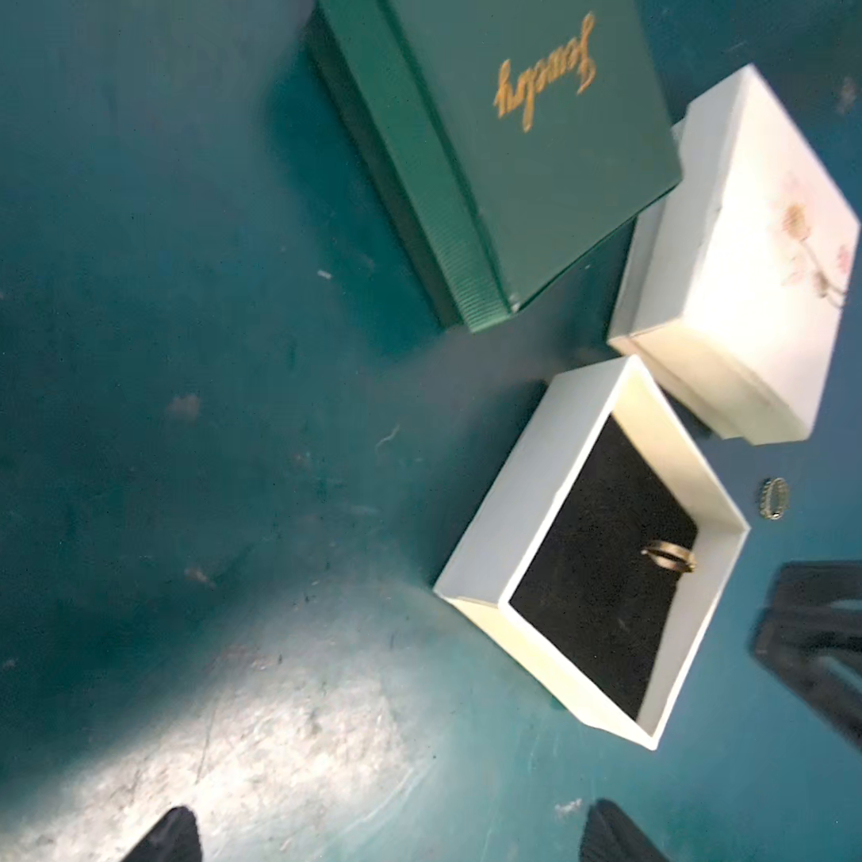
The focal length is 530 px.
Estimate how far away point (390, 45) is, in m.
0.118
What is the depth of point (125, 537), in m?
0.125
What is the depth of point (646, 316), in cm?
17.9
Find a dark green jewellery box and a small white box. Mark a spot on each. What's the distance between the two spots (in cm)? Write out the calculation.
Dark green jewellery box: pixel (497, 97), depth: about 12.8 cm
Small white box: pixel (741, 259), depth: about 17.5 cm
Gap across the image: about 9.1 cm
Depth gap = 17.5 - 12.8 = 4.7 cm
Total distance = sqrt(gap across the image^2 + depth gap^2) = sqrt(9.1^2 + 4.7^2) = 10.2 cm
